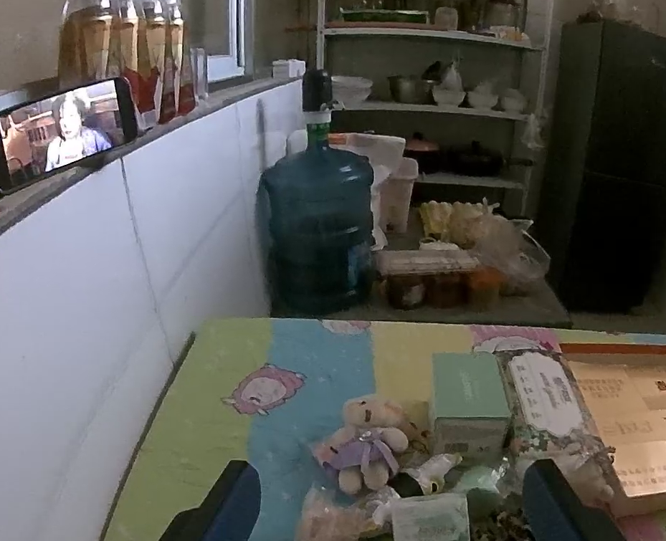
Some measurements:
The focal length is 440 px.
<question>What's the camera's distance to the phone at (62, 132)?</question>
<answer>The depth is 12.3in.</answer>
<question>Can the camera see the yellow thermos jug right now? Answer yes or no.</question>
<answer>no</answer>
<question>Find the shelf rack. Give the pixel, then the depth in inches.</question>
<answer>(434, 63), 78.0in</answer>
